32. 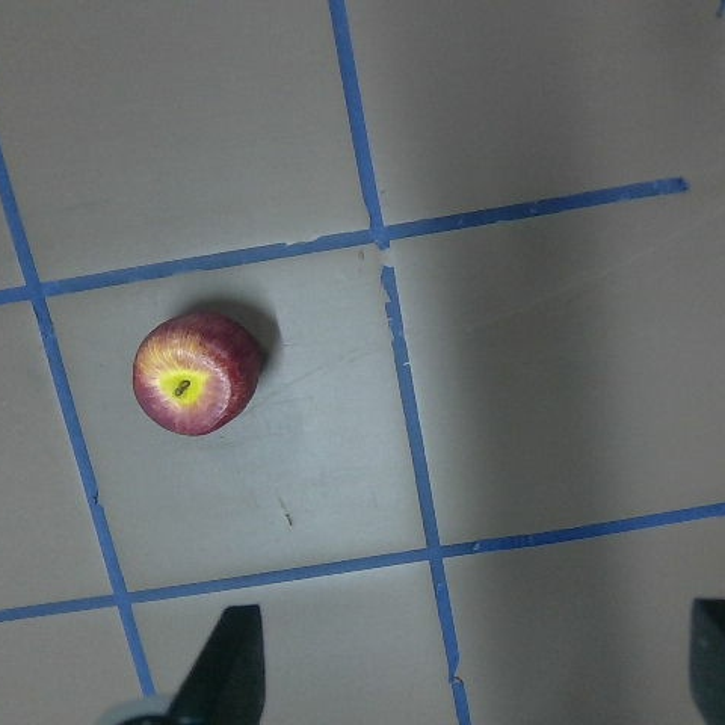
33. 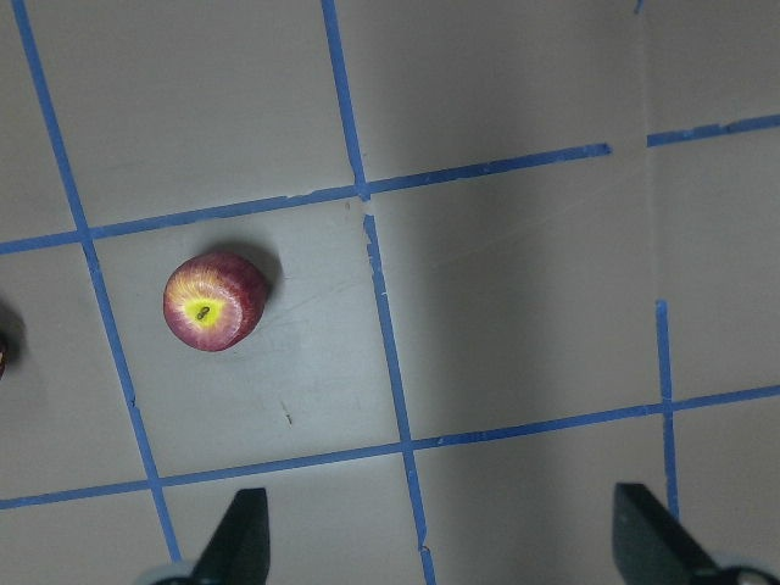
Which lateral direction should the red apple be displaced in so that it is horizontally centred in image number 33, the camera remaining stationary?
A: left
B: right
B
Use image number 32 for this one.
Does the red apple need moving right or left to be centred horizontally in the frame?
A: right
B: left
A
